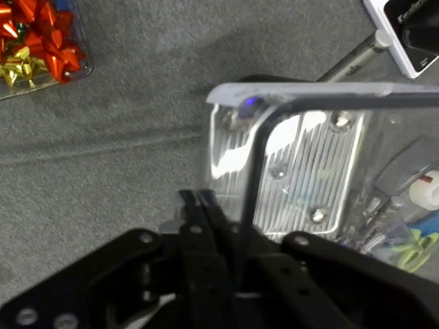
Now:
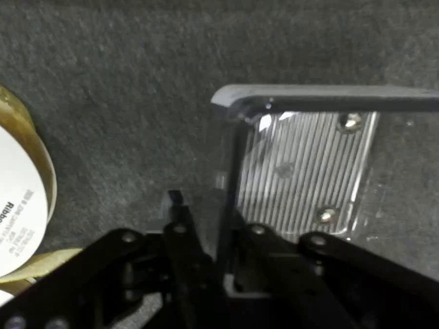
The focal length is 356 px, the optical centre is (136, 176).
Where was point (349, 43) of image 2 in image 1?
[70, 170]
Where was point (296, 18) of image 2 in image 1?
[46, 164]
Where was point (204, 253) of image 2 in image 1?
on the gripper
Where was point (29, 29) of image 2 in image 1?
out of view
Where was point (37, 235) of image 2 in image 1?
out of view
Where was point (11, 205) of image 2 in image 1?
out of view
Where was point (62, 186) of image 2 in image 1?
out of view
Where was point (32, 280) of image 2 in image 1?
out of view
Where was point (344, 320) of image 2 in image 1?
on the gripper
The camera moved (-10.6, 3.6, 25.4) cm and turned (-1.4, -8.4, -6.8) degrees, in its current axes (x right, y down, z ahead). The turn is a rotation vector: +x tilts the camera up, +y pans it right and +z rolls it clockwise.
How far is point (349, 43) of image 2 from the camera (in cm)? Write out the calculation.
Same point in image 1: (70, 170)
Lens distortion: small
Corrected for the turn = (70, 170) rotated by (1.4, 8.4, 6.8) degrees = (124, 157)
Shift in x = 124 - 349 = -225 px
Pixels from centre = 124 - 136 = -12 px
Depth = (focal length * move right - pixels from centre * move ahead) / shift = (356 * (-10.6) - (-12) * 25.4) / (-225) = (-3773.6 - (-304.8)) / (-225) = -3468.8 / (-225) = 15.4 cm
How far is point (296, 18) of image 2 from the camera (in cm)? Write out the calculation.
Same point in image 1: (46, 164)
Lens distortion: small
Corrected for the turn = (46, 164) rotated by (1.4, 8.4, 6.8) degrees = (102, 148)
Shift in x = 102 - 296 = -194 px
Pixels from centre = 102 - 136 = -34 px
Depth = (focal length * move right - pixels from centre * move ahead) / shift = (356 * (-10.6) - (-34) * 25.4) / (-194) = (-3773.6 - (-863.6)) / (-194) = -2910 / (-194) = 15.0 cm
